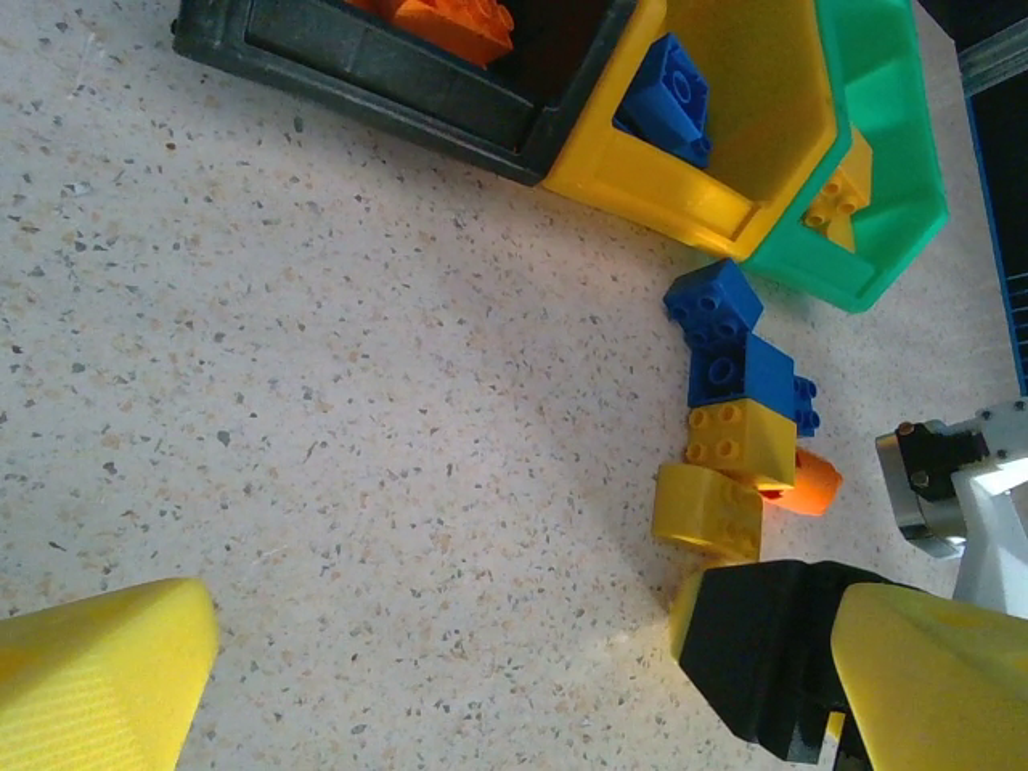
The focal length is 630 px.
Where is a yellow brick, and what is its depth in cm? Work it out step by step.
Pixel: (741, 437)
Edges: (690, 440), (796, 446)
Span in pixels = √((796 - 690)² + (446 - 440)²) = 106 px
Physical span ≈ 4.9 cm
Distance = focal length × physical span / span in pixels = 630 × 4.9 / 106 = 29.1 cm
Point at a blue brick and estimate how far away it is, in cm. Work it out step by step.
Pixel: (715, 305)
Edges: (691, 271), (737, 343)
Span in pixels = √((737 - 691)² + (343 - 271)²) = 85 px
Physical span ≈ 4.0 cm
Distance = focal length × physical span / span in pixels = 630 × 4.0 / 85 = 29.6 cm
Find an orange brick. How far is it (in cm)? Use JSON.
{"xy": [466, 28], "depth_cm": 20.2}
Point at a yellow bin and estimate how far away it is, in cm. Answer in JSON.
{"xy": [758, 52], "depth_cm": 29.1}
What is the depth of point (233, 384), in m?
0.178
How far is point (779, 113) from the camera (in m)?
0.278
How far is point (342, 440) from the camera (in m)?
0.194
